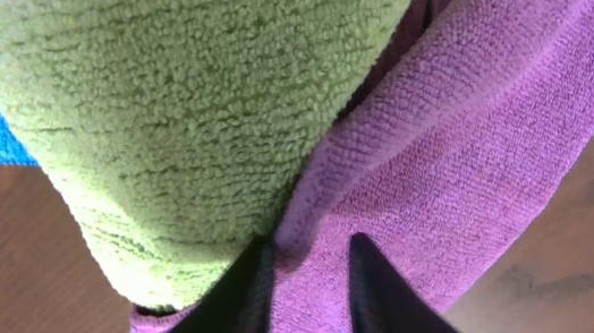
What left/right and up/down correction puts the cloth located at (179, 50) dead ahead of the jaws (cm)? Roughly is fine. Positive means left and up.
(3, 5)
